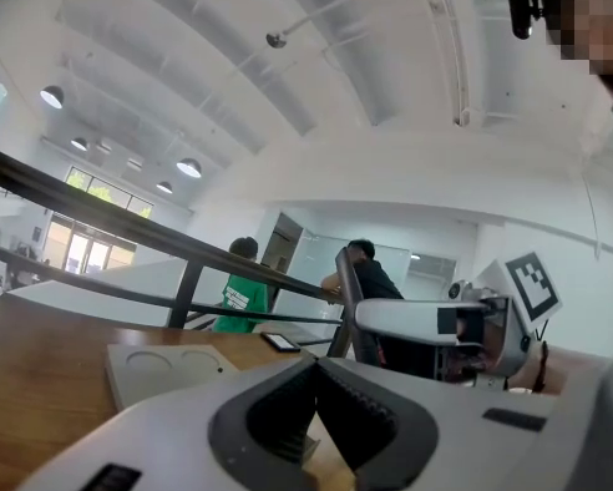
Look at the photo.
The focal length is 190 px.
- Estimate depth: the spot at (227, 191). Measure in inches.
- about 163.7 inches
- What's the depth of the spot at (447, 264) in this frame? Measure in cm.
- about 314.8 centimetres
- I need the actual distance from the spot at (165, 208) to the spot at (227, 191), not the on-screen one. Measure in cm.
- about 238.5 centimetres
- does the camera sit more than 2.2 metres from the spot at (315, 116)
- yes
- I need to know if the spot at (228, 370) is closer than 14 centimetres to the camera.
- no
